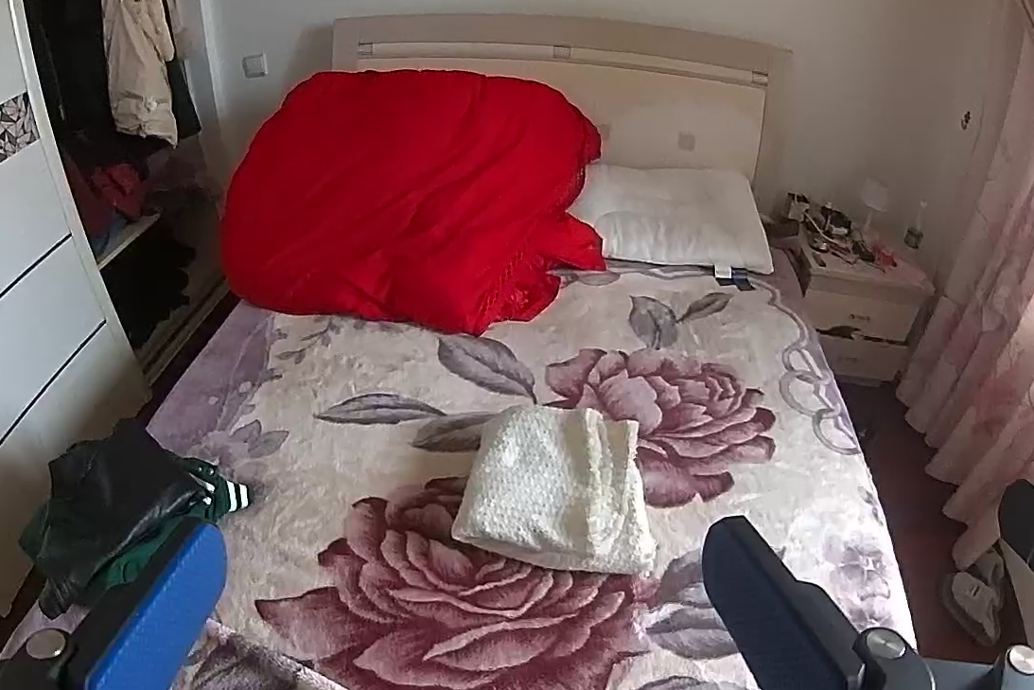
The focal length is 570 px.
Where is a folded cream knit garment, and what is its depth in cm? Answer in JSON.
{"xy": [554, 498], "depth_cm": 75.6}
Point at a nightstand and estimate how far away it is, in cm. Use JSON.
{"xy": [862, 294], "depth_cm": 131.6}
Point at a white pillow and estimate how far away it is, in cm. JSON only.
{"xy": [682, 219], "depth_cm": 136.0}
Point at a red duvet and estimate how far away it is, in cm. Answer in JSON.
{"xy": [410, 200], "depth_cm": 120.5}
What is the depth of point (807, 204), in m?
1.47
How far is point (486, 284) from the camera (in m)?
1.17
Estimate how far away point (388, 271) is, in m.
1.18
